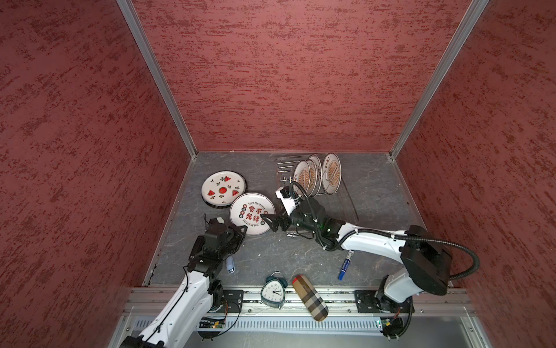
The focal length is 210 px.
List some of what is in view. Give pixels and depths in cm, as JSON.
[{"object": "white plate red dots", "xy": [312, 157], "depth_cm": 101.5}, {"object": "black rectangular block", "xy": [193, 257], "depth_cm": 64.3}, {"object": "plaid cylindrical case", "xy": [319, 311], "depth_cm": 70.5}]
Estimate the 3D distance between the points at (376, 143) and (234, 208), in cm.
89.6
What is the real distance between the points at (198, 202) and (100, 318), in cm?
50.7
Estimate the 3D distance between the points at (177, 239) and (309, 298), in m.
0.59
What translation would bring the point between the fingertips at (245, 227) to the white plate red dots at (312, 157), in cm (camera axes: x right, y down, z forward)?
29.6, -29.6, 15.6
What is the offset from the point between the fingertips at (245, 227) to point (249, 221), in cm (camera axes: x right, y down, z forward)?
1.3, -1.9, 2.2
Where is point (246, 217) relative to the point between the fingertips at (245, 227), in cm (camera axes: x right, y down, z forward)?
-0.1, -3.7, 2.6
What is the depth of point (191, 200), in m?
1.04
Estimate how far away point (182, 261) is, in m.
0.84
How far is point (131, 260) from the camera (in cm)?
76.4
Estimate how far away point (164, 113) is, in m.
1.00
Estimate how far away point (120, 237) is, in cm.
71.4
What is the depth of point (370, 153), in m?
1.25
